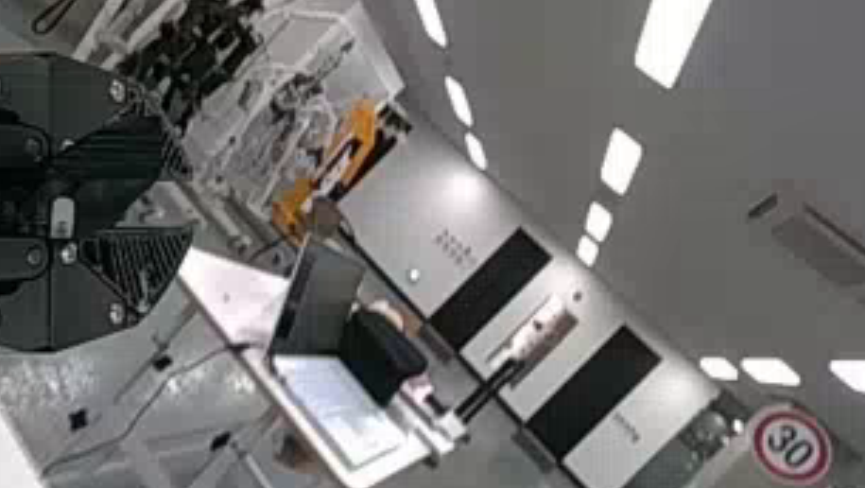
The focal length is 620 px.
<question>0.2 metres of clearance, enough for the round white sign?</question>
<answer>No.</answer>
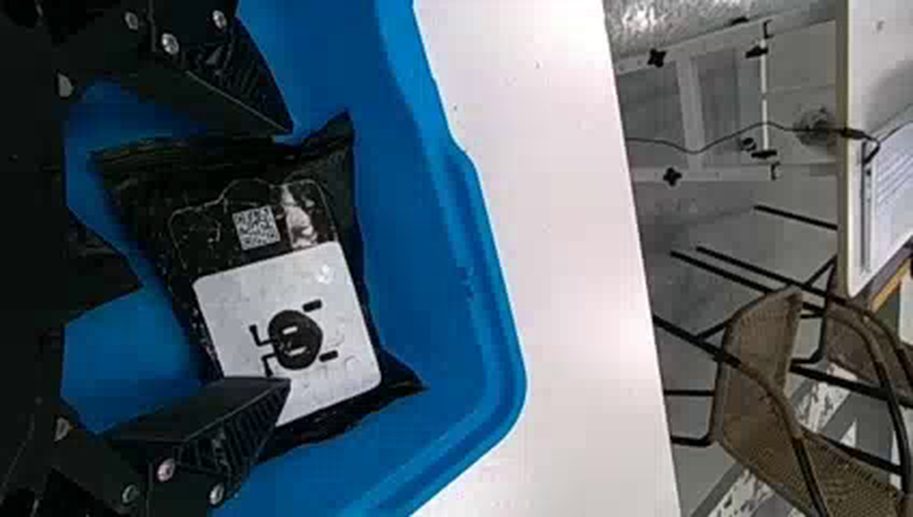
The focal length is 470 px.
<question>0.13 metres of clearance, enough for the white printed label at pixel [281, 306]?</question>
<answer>Yes.</answer>
